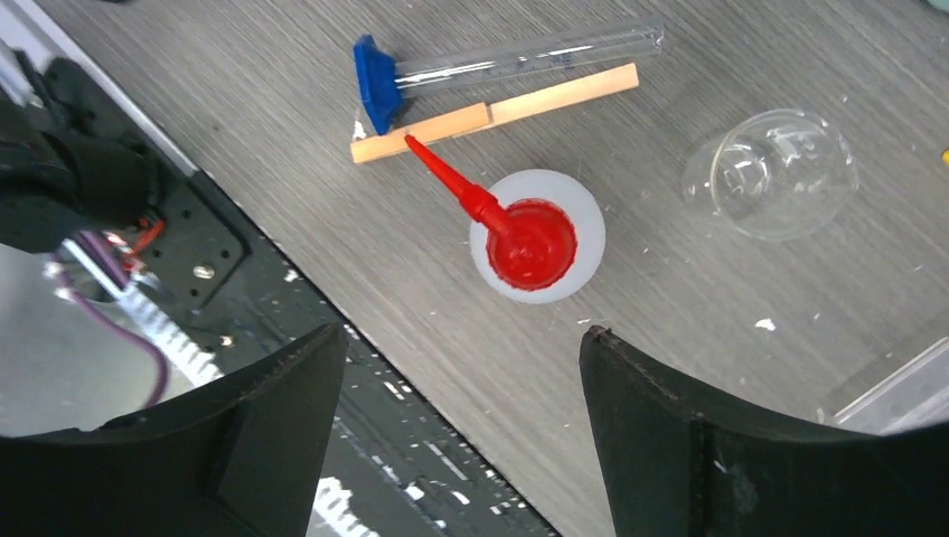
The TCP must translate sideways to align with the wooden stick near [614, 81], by 0.087 m right.
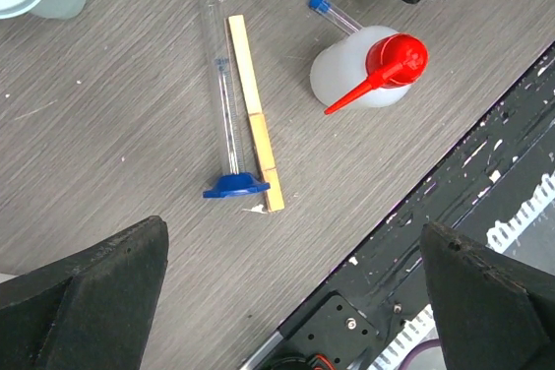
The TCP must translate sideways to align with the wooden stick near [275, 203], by 0.020 m left.
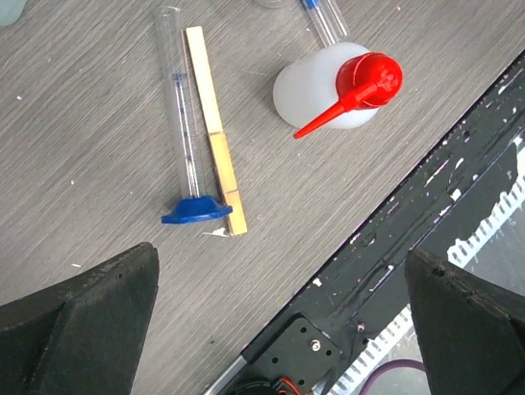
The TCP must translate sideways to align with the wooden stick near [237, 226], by 0.040 m left.
